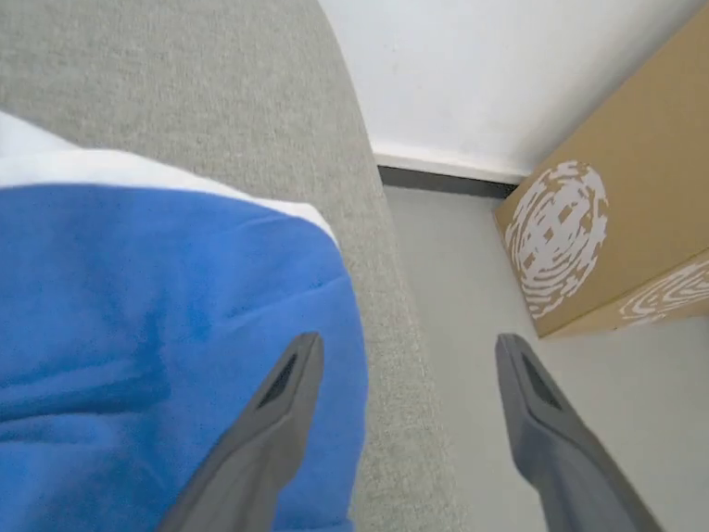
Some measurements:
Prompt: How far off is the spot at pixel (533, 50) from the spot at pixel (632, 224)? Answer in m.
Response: Approx. 0.235 metres.

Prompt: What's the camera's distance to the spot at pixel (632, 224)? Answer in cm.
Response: Approx. 52.1 centimetres.

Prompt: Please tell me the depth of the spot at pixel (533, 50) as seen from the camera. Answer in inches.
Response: Approx. 20.9 inches.

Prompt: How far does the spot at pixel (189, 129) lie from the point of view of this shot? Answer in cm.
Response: Approx. 20.3 centimetres.

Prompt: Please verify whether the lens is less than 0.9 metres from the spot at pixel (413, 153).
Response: Yes.

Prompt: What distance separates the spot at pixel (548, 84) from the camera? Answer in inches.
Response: Approx. 22.7 inches.

